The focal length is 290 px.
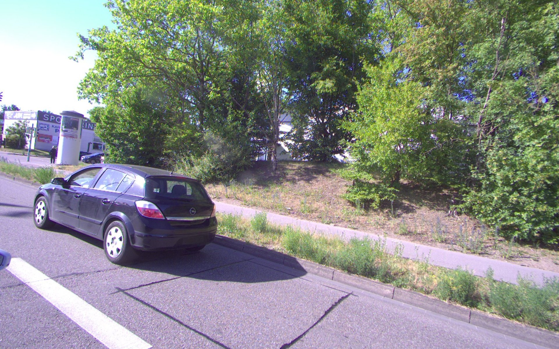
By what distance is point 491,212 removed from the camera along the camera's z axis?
7.95 meters

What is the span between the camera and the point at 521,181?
730 cm

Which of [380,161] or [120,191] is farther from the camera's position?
[380,161]

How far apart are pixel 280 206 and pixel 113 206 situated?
698 cm

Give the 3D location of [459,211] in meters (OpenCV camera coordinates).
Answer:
(5.17, 0.81, 8.31)

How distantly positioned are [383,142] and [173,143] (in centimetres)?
1223

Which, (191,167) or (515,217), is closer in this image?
(515,217)

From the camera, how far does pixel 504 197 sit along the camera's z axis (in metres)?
7.73

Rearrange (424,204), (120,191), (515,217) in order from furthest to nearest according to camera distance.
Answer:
(424,204)
(515,217)
(120,191)

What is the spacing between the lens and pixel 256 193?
41.7ft

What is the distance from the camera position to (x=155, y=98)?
698 inches

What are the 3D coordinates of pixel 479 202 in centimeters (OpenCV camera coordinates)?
(566, 54, 819)

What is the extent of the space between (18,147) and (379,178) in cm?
5355

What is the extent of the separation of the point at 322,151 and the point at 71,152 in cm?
1926

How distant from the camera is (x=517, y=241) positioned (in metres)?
7.86

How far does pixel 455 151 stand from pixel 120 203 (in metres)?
9.44

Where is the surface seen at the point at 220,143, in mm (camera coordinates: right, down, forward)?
(-3081, -1915, 14627)

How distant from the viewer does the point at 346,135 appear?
49.3 feet

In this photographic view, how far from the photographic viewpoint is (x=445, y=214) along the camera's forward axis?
9644 mm

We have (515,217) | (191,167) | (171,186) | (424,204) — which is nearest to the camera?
(171,186)

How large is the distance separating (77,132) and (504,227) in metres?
26.4

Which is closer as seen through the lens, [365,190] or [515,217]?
[515,217]

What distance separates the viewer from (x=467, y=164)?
9.48 meters
